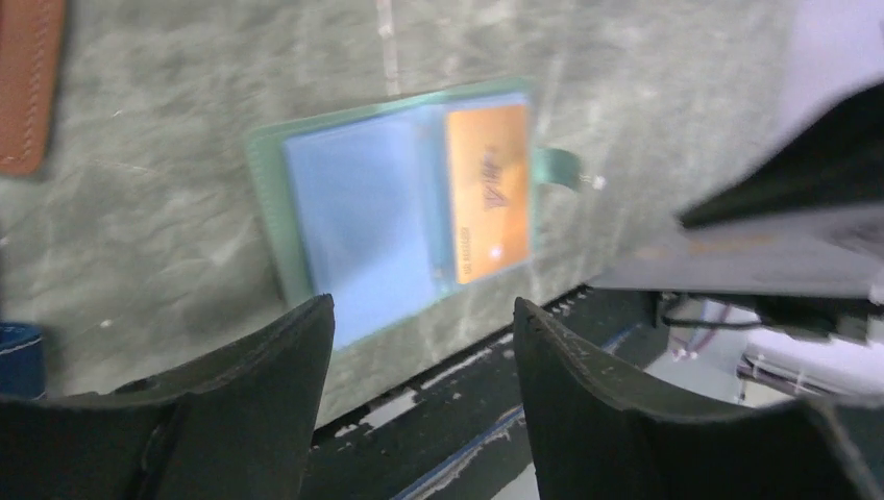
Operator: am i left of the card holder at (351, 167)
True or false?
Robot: False.
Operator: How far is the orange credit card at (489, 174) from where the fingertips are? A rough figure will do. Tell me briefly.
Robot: Around 10 cm, I'd say.
